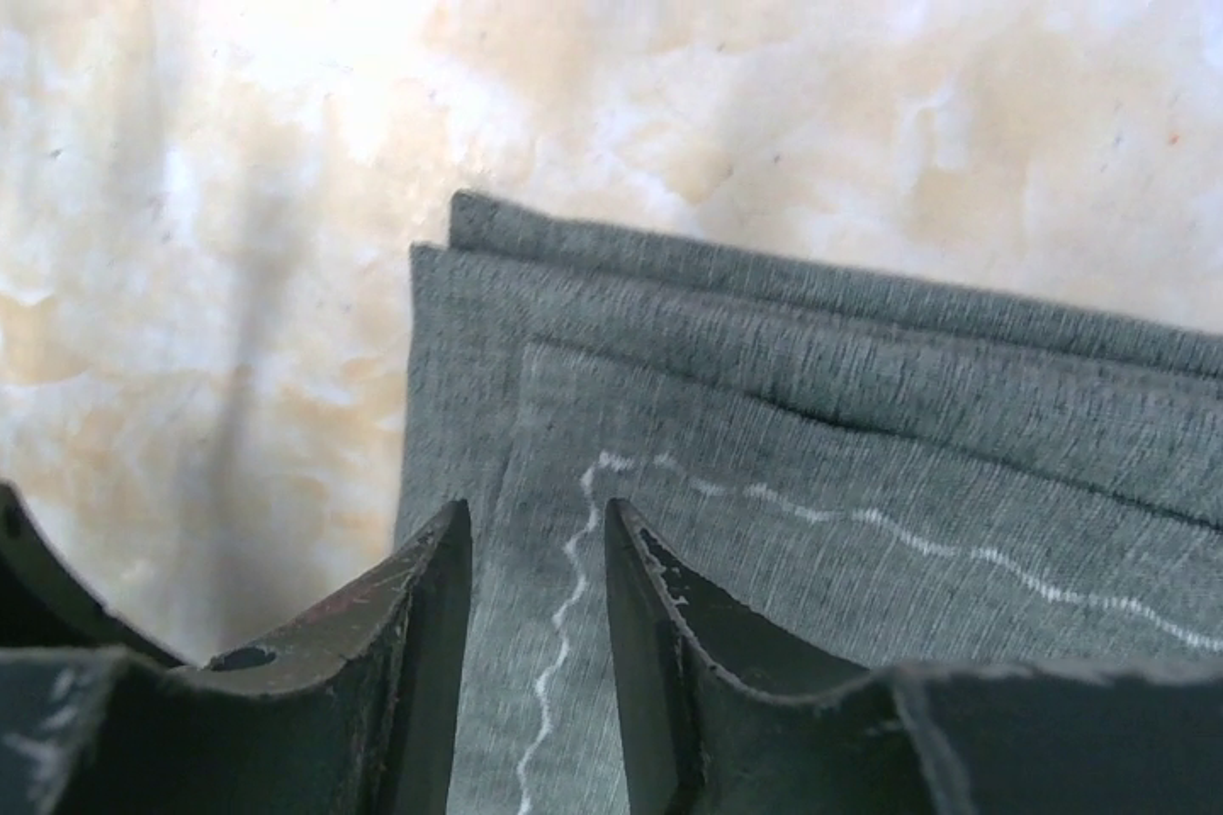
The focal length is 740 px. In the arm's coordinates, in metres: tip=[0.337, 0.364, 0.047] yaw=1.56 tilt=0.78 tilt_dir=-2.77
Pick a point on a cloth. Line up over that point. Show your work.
Cloth: pixel (955, 467)
Going straight down, the gripper lands at: (563, 494)
Offset right in the image ≈ 0.078 m
Offset up in the image ≈ 0.012 m
Image right, in the arm's axes = (cos(yaw), sin(yaw)) = (cos(1.56), sin(1.56)) = (0.011, 1.000)
Image up, in the arm's axes = (-sin(yaw), cos(yaw)) = (-1.000, 0.011)
Move = offset right · image right + offset up · image up = 0.078 · (0.011, 1.000) + 0.012 · (-1.000, 0.011) = (-0.011, 0.078) m
New position = tip + move = (0.337, 0.364) + (-0.011, 0.078) = (0.326, 0.442) m
Distance to move = √((-0.011)² + 0.078²) = 0.079 m
Lined up before the move (within 0.02 m)? 0.079 ≥ 0.02, so no
